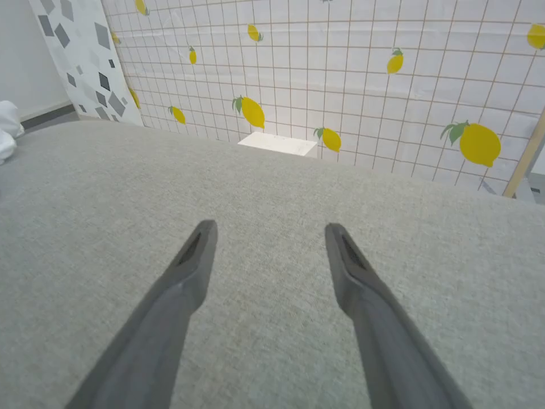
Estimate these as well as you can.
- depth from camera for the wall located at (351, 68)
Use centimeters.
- Close to 66.6 centimeters.
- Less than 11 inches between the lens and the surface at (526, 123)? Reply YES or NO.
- NO
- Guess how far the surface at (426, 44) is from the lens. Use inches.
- Roughly 22.4 inches.
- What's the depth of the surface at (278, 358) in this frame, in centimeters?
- About 11.6 centimeters from the camera.
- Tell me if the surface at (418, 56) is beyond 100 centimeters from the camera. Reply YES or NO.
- NO
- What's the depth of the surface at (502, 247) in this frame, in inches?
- Depth: 6.6 inches.
